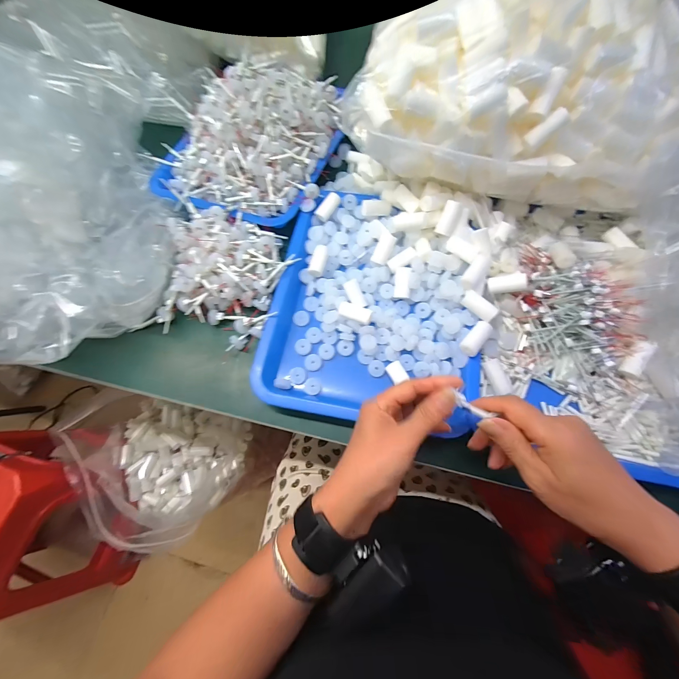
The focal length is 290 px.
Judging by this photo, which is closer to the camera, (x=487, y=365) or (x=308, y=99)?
(x=487, y=365)

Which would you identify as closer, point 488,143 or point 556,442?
point 556,442

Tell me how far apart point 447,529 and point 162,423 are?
0.632 m

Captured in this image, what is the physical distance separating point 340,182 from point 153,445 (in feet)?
2.227

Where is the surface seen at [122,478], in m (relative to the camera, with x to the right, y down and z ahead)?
(-0.482, 0.309, 0.653)

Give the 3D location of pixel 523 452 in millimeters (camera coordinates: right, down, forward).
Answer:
(148, 91, 236)

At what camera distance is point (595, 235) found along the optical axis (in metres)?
0.431

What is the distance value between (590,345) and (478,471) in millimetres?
203

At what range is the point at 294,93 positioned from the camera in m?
0.438

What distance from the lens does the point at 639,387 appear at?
33.9cm

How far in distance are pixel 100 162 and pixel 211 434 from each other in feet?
1.797

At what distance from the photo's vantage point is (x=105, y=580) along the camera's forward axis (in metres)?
0.889

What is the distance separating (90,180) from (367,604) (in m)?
0.608

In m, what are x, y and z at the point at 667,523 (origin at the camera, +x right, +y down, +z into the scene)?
(0.232, 0.130, 0.208)

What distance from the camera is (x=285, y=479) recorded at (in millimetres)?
501

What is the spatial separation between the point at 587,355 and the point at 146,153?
706 millimetres

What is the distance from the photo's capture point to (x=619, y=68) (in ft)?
0.976

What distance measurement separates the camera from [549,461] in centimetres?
22.2

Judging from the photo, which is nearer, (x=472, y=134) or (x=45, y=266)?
(x=472, y=134)

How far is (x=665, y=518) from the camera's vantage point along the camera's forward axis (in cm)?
21.0

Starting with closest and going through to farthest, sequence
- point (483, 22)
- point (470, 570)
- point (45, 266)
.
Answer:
point (483, 22) → point (45, 266) → point (470, 570)

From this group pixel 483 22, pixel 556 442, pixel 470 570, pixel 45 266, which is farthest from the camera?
pixel 470 570

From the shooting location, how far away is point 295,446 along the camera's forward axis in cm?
54.2
